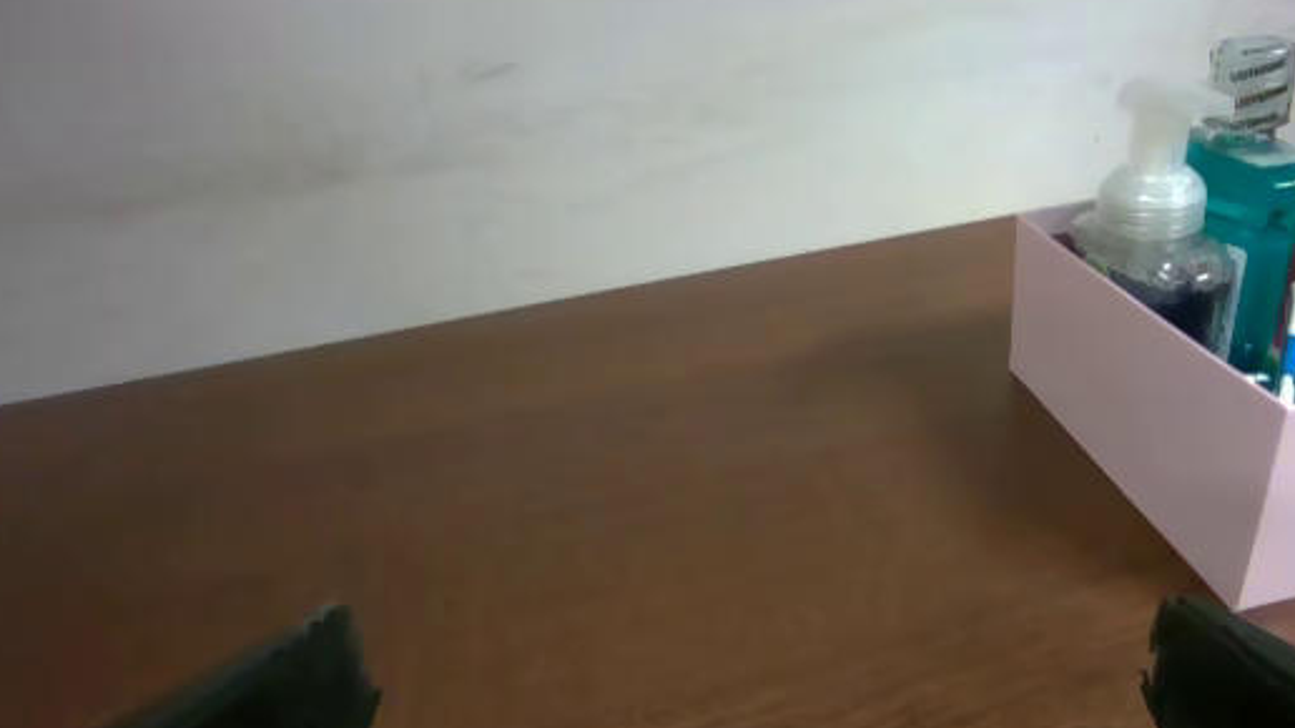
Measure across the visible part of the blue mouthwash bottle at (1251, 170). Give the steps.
Actual size ≈ 13.0 cm
Edge pixels: (1234, 39), (1274, 337)
Size in the image = √((1274 − 1234)² + (337 − 39)²) = 301 px
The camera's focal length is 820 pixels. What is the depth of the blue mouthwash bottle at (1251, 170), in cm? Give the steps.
Distance from the camera = focal length × actual size ÷ size in the image = 820 × 13.0 ÷ 301 = 35.4 cm
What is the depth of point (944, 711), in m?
0.276
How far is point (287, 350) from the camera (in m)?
0.597
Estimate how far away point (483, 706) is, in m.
0.300
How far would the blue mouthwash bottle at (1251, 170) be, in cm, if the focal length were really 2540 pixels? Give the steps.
Distance from the camera = focal length × actual size ÷ size in the image = 2540 × 13.0 ÷ 301 = 109.7 cm
